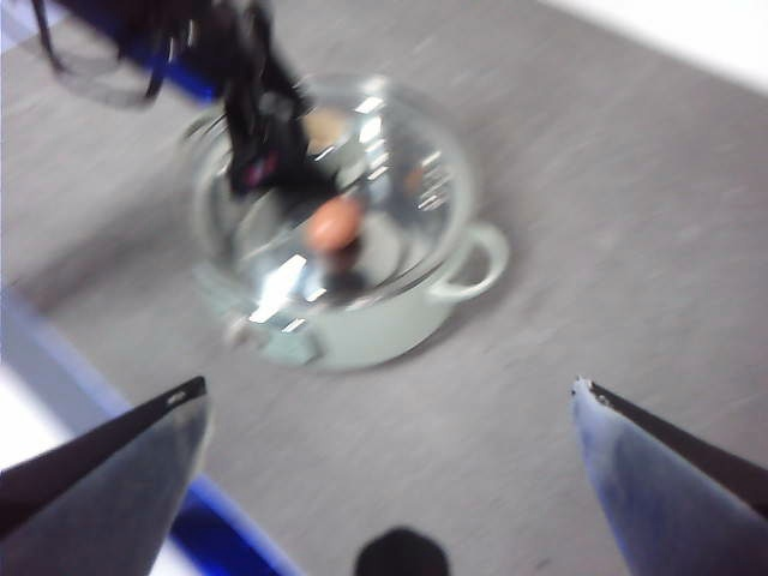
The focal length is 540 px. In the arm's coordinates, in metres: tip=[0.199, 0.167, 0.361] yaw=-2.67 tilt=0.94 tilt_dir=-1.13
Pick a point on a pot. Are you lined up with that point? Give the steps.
Pot: at (359, 311)
Where the gripper would land if it went straight down: (372, 552)
Gap right in the picture ≈ -0.014 m
Gap up in the picture ≈ 0.145 m
Picture right, in the arm's axes = (cos(yaw), sin(yaw)) = (cos(-2.67), sin(-2.67)) = (-0.891, -0.454)
Picture up, in the arm's axes = (-sin(yaw), cos(yaw)) = (0.454, -0.891)
Move = gap right * picture right + gap up * picture up = -0.014 * (-0.891, -0.454) + 0.145 * (0.454, -0.891) = (0.078, -0.123) m
New position = tip + move = (0.199, 0.167) + (0.078, -0.123) = (0.277, 0.044) m
Distance to move = sqrt(0.078^2 + (-0.123)^2) = 0.146 m
Lined up (within 0.02 m)? 0.146 >= 0.02, so no
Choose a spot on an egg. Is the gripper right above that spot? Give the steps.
Egg: at (335, 222)
Where the gripper would land if it went straight down: (372, 552)
Gap right in the picture ≈ -0.040 m
Gap up in the picture ≈ 0.257 m
Picture right, in the arm's axes = (cos(yaw), sin(yaw)) = (cos(-2.67), sin(-2.67)) = (-0.891, -0.454)
Picture up, in the arm's axes = (-sin(yaw), cos(yaw)) = (0.454, -0.891)
Move = gap right * picture right + gap up * picture up = -0.040 * (-0.891, -0.454) + 0.257 * (0.454, -0.891) = (0.152, -0.211) m
New position = tip + move = (0.199, 0.167) + (0.152, -0.211) = (0.351, -0.044) m
Distance to move = sqrt(0.152^2 + (-0.211)^2) = 0.260 m
Lined up (within 0.02 m)? 0.260 >= 0.02, so no
